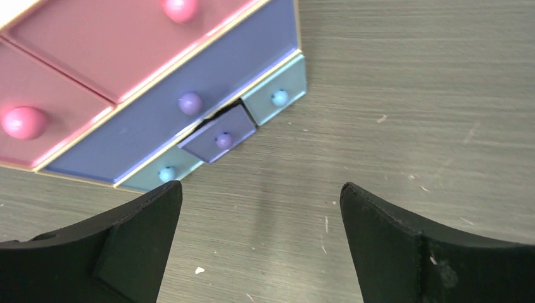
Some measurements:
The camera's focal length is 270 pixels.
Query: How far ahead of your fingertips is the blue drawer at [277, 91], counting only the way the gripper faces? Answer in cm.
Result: 16.0 cm more.
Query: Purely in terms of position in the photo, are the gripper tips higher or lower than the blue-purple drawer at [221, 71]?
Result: In the photo, the gripper tips appear lower than the blue-purple drawer at [221, 71].
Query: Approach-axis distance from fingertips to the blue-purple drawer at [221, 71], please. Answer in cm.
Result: Approximately 11.4 cm.
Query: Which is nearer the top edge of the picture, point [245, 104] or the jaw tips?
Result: Point [245, 104] is closer to the top edge than the jaw tips.
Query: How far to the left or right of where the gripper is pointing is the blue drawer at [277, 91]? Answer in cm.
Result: From here, 1.8 cm right.
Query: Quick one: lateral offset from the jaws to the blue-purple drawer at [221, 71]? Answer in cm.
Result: Roughly 3.1 cm left.
